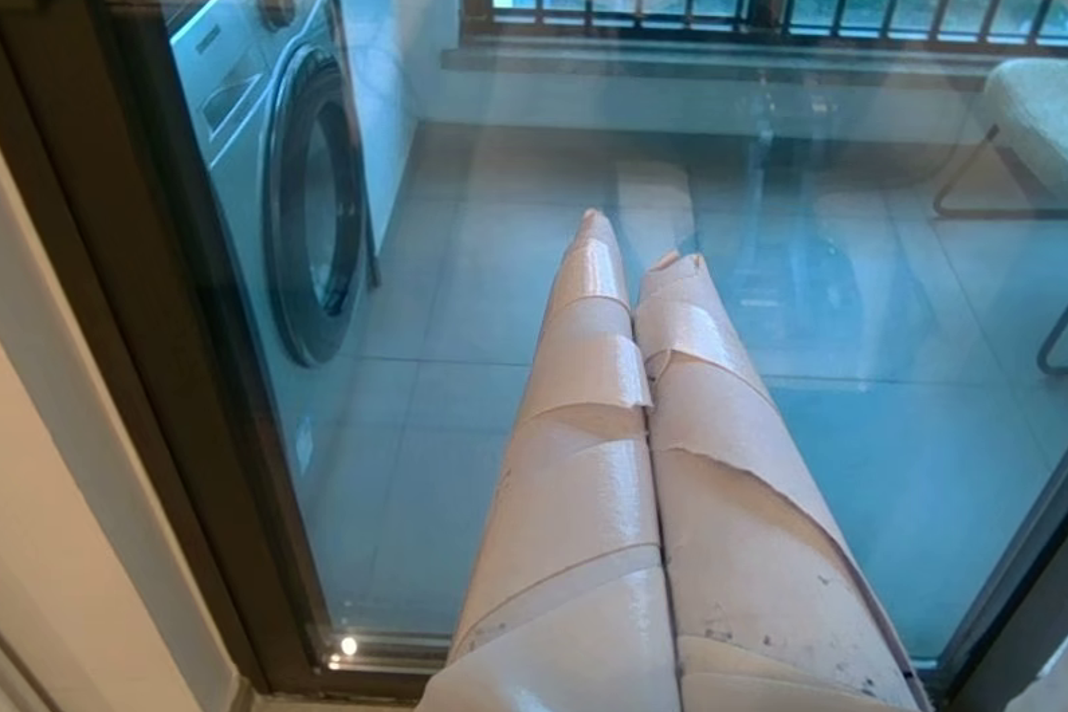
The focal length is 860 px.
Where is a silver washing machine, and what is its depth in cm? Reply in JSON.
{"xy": [252, 44], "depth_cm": 59.2}
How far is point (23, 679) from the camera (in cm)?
90.9
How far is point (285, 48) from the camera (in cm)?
59.5
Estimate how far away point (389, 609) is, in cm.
109.8
